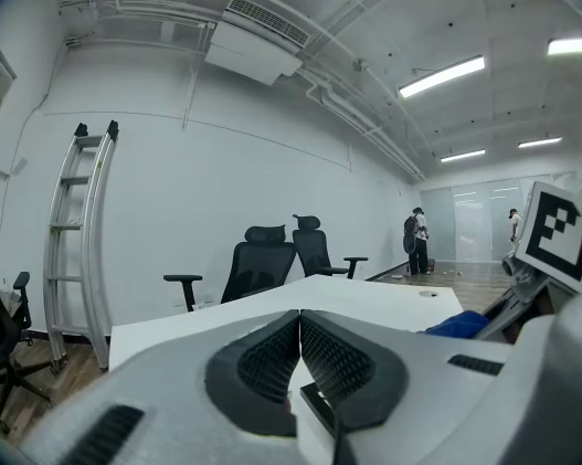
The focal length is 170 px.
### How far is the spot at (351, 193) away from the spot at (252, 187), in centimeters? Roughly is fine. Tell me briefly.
187 cm or so.

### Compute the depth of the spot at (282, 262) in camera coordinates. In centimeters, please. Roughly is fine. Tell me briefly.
Its depth is about 116 cm.

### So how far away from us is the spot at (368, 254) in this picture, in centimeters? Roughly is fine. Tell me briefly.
It's roughly 314 cm from the lens.

